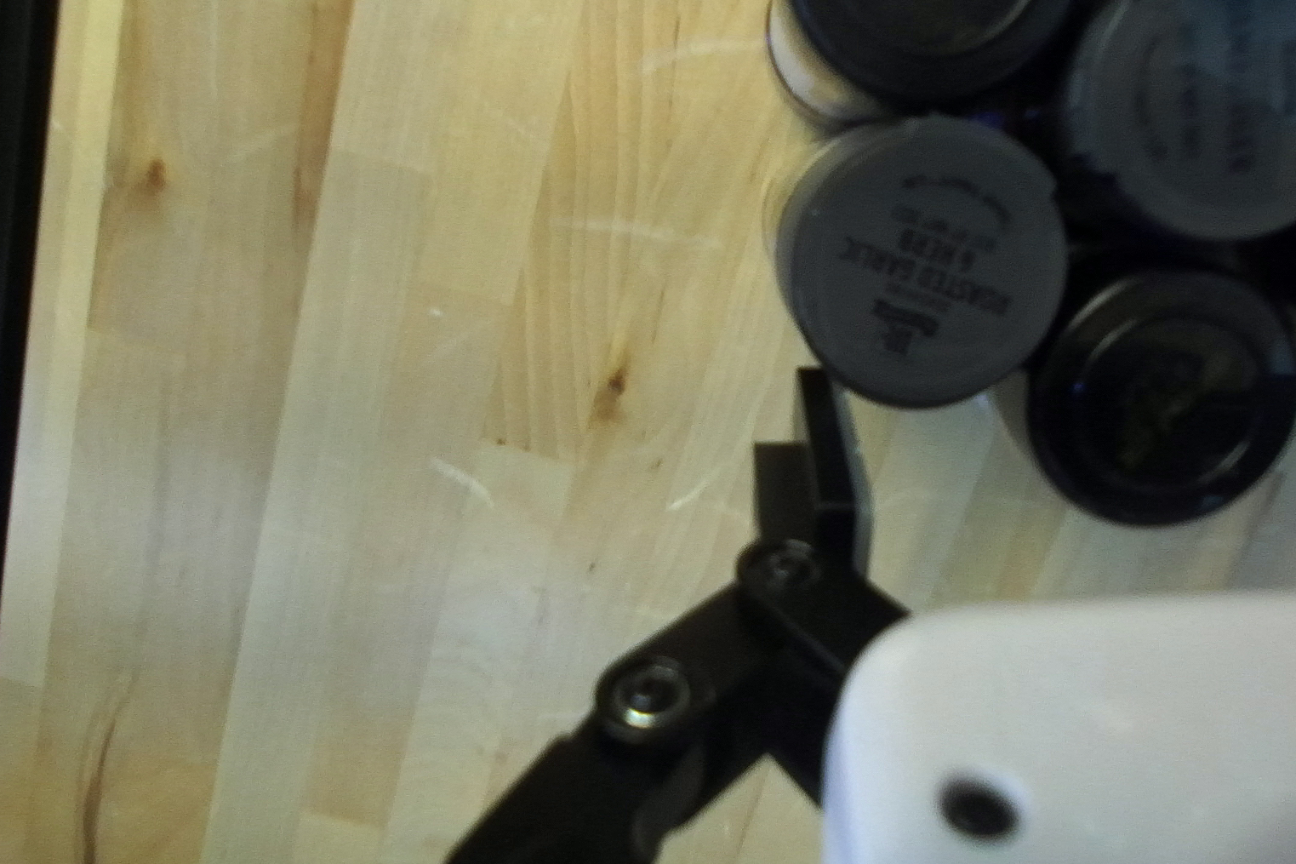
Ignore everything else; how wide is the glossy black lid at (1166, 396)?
I'd put it at 4.4 cm.
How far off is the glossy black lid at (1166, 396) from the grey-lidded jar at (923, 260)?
My estimate is 4.7 cm.
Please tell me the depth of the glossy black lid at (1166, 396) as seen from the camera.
It's 14.3 cm away.
